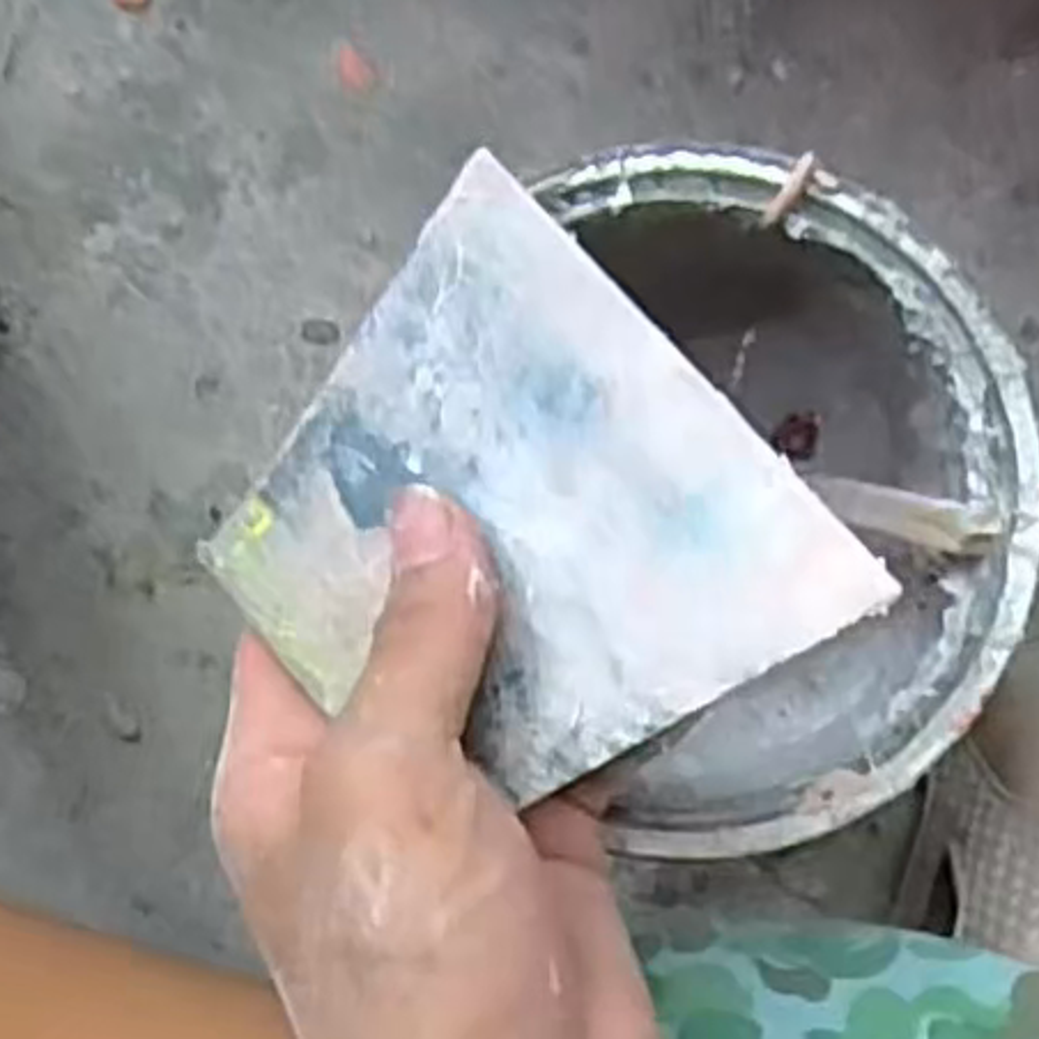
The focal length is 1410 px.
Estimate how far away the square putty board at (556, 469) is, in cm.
27.4
